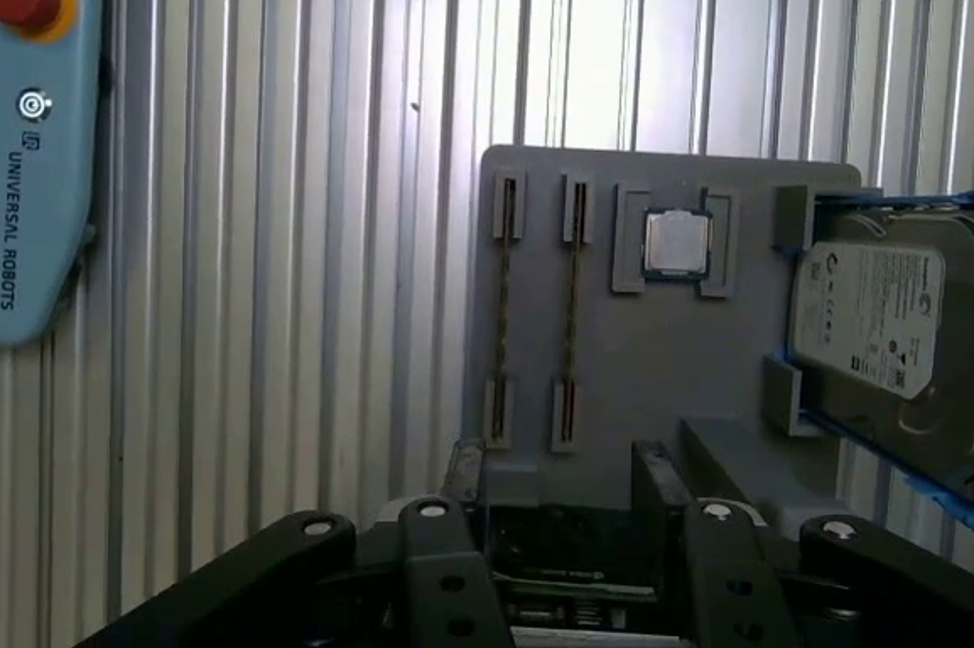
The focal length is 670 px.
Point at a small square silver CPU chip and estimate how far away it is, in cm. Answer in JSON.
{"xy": [677, 247], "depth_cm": 34.8}
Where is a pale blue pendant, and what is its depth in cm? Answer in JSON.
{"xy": [29, 93], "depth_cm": 32.4}
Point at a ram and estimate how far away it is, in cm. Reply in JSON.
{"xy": [573, 314], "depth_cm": 35.8}
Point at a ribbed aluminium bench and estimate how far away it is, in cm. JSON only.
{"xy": [309, 264], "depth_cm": 36.7}
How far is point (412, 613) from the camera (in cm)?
8.2
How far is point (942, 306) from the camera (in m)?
0.240
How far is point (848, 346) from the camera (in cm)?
30.0
